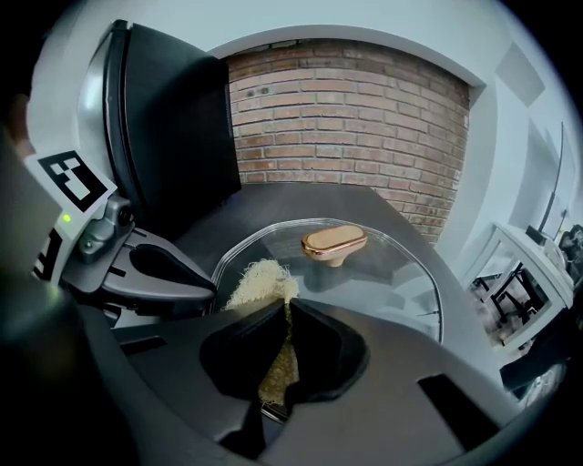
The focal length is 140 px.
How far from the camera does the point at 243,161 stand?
651mm

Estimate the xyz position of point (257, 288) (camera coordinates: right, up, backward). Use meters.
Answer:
(-0.028, -0.053, -0.114)

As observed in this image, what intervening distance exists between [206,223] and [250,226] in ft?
0.440

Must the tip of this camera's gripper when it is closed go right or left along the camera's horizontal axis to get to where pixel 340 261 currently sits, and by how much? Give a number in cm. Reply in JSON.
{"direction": "right", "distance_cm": 6.3}

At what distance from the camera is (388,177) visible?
1.813 ft

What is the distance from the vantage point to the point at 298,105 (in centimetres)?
47.7

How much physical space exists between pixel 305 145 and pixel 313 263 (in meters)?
0.568

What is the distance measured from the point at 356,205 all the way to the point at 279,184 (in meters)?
0.388

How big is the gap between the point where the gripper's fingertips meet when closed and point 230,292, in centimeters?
8.8

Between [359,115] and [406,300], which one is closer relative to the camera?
[406,300]

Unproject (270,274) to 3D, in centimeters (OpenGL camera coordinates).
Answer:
(-1.7, -4.0, -11.8)

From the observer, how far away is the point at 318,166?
60.1 cm

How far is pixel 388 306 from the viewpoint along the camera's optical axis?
128 millimetres

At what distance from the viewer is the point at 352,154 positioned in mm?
543

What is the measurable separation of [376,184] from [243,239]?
65.2 centimetres

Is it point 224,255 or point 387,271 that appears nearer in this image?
point 387,271

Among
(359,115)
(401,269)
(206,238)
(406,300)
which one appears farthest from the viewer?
(359,115)

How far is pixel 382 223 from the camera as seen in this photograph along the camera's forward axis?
0.953 feet

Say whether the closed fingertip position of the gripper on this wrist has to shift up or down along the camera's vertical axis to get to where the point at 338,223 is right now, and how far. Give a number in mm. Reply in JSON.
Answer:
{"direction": "up", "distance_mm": 65}

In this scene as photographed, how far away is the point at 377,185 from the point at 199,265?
2.452 feet

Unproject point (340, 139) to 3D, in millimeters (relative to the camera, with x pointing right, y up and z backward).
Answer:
(226, 394, -522)

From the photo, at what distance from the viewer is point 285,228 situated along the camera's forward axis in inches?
11.16

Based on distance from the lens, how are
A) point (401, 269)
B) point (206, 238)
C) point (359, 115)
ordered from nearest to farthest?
point (401, 269), point (206, 238), point (359, 115)

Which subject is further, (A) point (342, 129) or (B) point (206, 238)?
(A) point (342, 129)

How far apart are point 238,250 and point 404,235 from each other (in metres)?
0.337

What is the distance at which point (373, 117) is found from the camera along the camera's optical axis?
1.446 ft

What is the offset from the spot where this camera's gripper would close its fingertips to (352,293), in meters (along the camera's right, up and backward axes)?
(0.084, -0.026, -0.044)
